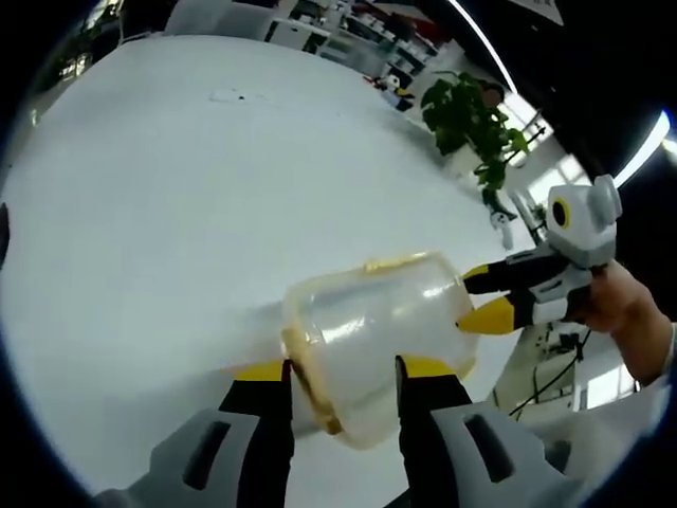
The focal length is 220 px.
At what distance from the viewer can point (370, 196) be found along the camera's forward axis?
0.319 metres

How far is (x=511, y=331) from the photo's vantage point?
0.135 meters

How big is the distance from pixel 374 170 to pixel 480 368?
37.8 cm

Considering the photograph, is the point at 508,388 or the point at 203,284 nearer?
the point at 203,284

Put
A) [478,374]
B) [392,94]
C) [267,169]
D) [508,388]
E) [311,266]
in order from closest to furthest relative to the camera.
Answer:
[311,266], [267,169], [478,374], [392,94], [508,388]

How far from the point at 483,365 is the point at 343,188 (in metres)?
0.361

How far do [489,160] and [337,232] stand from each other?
0.536m

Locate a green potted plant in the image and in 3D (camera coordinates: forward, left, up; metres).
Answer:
(467,116), at (0.436, -0.316, 0.355)

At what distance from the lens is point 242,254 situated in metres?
0.183

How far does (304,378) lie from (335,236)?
6.62 inches

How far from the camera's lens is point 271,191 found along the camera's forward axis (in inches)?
9.09

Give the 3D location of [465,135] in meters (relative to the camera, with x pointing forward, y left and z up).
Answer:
(0.481, -0.328, 0.321)

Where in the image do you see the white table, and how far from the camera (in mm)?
[159,191], 158 mm

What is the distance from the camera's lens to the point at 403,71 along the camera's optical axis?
398.1 centimetres

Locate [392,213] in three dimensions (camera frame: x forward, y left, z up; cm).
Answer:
(32.8, -7.3, 6.2)

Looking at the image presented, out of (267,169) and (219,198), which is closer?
(219,198)

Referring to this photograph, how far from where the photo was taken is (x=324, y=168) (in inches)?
11.58

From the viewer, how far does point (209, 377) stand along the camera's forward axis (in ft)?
0.408

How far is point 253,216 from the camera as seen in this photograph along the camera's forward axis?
20.5 centimetres

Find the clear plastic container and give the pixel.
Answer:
(369, 324)
